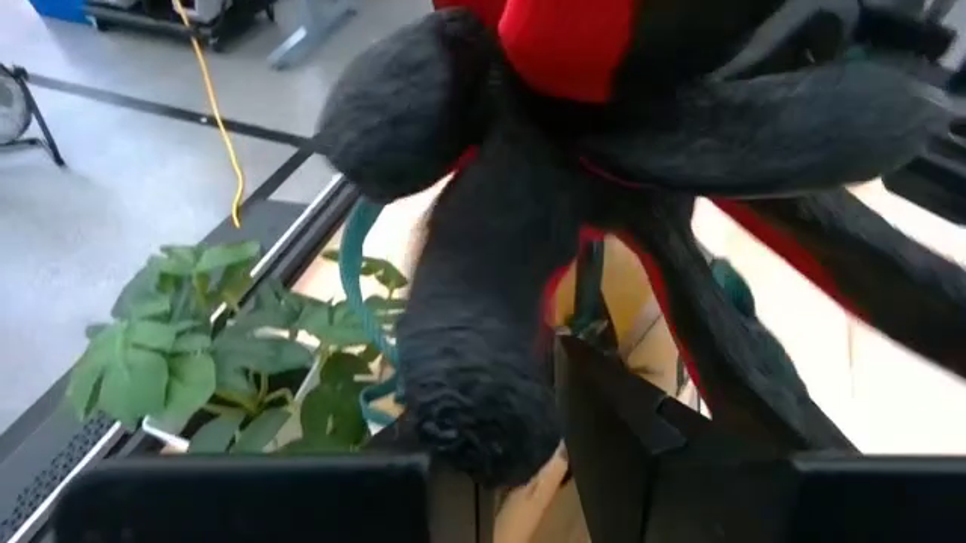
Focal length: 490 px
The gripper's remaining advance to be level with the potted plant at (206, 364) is 0.068 metres.
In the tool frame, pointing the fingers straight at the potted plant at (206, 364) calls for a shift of 0.119 metres left and 0.041 metres down.
